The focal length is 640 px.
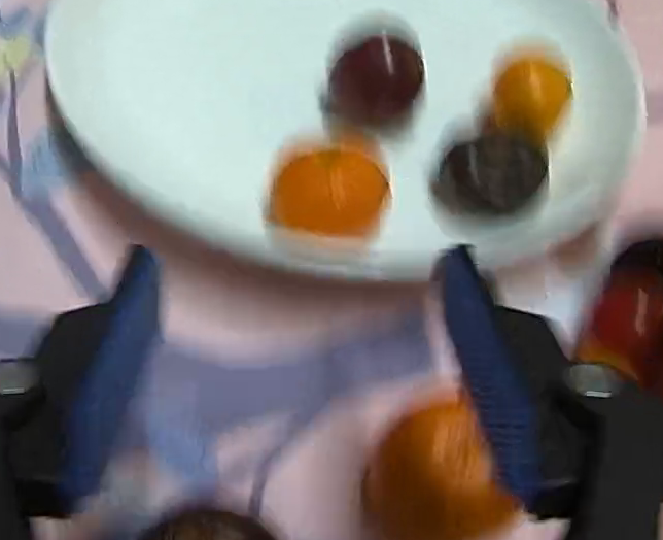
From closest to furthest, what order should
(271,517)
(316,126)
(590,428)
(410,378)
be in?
(590,428), (271,517), (410,378), (316,126)

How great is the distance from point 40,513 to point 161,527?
85 millimetres

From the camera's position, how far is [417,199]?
0.754 feet

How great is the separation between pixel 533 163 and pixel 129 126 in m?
0.15

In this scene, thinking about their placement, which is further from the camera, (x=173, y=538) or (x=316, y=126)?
(x=316, y=126)

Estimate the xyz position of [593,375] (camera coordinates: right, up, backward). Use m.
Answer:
(0.037, -0.017, -0.085)

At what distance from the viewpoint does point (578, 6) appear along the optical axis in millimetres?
279

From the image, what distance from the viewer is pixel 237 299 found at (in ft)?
0.67

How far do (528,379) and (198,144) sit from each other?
0.18m

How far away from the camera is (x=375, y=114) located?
0.758 feet

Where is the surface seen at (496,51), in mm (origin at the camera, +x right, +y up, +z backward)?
(82, 104, -289)

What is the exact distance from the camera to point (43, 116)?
0.765ft

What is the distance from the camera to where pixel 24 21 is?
26.6 centimetres

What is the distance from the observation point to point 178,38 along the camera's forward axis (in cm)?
26.5

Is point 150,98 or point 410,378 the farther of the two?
point 150,98

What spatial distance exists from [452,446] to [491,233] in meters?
0.09

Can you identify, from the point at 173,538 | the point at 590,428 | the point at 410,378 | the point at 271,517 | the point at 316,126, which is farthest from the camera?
the point at 316,126

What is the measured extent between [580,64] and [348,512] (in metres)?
0.22

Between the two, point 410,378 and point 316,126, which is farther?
point 316,126

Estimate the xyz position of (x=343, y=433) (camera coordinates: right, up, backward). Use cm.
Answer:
(0.4, -4.9, -18.6)

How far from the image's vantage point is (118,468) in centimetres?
17.0

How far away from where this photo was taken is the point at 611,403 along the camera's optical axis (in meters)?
0.08

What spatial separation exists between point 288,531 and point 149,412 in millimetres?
53
